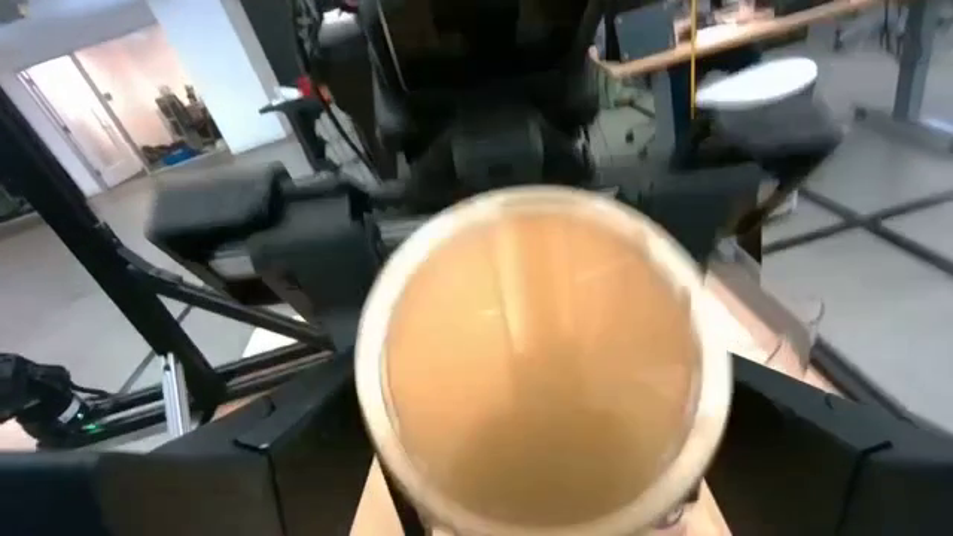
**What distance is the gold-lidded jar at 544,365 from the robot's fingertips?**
23 millimeters

